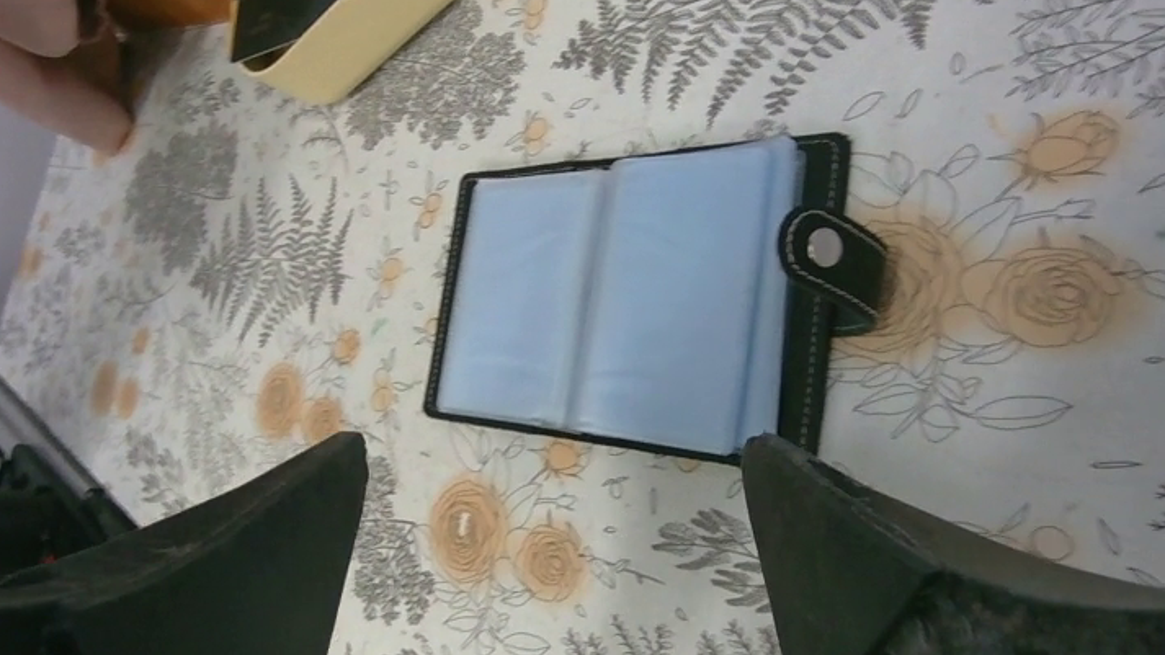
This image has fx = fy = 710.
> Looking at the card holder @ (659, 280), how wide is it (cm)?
Close to 9.9 centimetres.
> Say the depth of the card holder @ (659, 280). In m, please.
0.231 metres from the camera.
